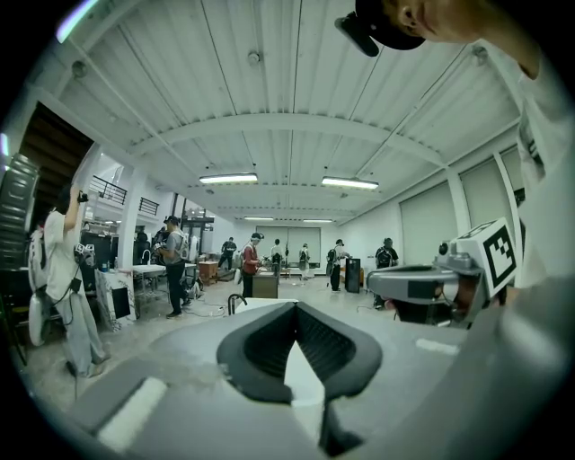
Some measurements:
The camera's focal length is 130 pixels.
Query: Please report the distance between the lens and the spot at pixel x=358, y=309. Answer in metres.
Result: Estimated at 2.41 metres.
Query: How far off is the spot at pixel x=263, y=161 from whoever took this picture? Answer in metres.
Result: Somewhere near 2.29 metres.
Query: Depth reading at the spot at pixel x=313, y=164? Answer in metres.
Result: Roughly 2.37 metres.
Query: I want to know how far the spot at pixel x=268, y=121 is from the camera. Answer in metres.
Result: About 1.33 metres from the camera.
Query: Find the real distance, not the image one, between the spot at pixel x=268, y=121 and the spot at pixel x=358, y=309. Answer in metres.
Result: The distance is about 3.52 metres.
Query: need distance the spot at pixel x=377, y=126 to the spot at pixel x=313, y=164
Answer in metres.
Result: Roughly 1.28 metres.
